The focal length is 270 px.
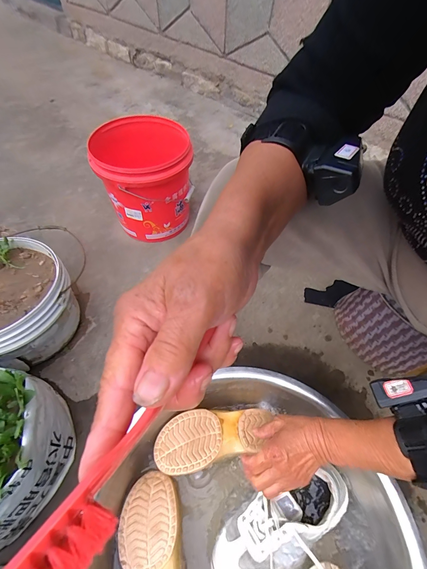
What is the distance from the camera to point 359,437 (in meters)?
0.323

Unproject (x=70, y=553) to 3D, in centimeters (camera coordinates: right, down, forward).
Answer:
(-4.8, 8.9, 8.8)

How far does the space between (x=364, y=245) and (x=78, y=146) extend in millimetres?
1224

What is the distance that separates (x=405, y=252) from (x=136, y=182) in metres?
0.565

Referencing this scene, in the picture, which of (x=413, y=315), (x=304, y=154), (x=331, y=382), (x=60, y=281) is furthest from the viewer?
(x=331, y=382)

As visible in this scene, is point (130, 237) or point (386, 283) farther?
point (130, 237)

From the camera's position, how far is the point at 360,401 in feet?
1.957

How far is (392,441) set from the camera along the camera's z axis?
0.977 feet

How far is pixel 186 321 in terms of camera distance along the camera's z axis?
12.0 cm

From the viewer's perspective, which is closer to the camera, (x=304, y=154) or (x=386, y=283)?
(x=304, y=154)

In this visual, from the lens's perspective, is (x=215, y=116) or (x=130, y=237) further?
(x=215, y=116)

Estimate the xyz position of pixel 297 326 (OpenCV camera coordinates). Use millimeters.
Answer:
(223, 111, 702)

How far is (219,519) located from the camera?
436 mm

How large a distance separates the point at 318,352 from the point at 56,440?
1.909 feet

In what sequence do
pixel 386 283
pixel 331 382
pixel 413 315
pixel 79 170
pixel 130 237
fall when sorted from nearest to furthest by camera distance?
1. pixel 413 315
2. pixel 386 283
3. pixel 331 382
4. pixel 130 237
5. pixel 79 170

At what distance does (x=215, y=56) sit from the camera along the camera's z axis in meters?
1.333

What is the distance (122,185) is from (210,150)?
691mm

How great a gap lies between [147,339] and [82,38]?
221.1cm

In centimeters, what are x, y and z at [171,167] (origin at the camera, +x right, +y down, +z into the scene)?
(-10.3, -28.7, 65.2)

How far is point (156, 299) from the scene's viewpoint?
0.436 feet

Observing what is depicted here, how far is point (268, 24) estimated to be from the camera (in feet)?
3.533

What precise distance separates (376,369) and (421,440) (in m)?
0.410

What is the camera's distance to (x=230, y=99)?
1.369 meters
